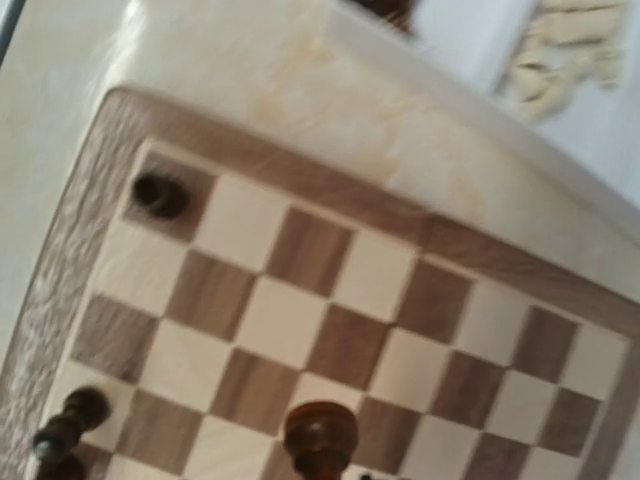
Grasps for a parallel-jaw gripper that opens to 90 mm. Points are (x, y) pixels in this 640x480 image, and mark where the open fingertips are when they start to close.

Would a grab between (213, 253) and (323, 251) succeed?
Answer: No

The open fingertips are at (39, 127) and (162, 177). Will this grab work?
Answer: No

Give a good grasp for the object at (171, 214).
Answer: [[138, 239], [185, 159]]

